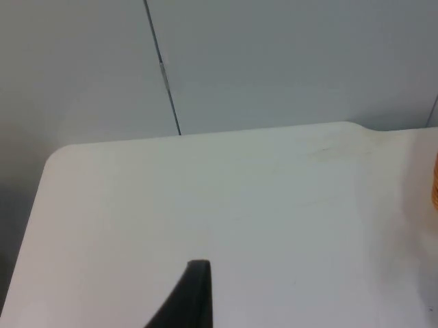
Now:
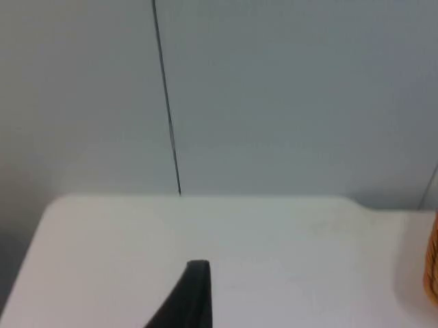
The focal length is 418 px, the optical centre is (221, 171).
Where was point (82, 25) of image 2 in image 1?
out of view
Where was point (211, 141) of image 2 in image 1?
[205, 74]
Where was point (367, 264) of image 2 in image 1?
[374, 185]
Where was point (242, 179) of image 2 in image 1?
[241, 112]
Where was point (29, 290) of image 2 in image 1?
[40, 241]
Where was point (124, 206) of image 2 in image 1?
[124, 151]
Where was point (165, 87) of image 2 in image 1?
[149, 19]
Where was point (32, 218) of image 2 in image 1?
[35, 172]
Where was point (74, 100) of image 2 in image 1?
[55, 43]
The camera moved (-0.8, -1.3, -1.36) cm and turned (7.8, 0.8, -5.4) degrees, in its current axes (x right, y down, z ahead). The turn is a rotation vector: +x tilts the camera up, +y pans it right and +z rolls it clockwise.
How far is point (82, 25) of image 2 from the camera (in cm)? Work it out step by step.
In image 1: out of view, so can't triangulate
Depth ≈ 47.8 cm
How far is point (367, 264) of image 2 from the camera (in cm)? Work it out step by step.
In image 1: (374, 185)
Lens distortion: small
Without the rotation = (374, 185) rotated by (-7.8, -0.8, 5.4) degrees = (365, 257)
Shift in y = 257 − 264 = -7 px, too small to triangulate
Depth ≈ 60.8 cm
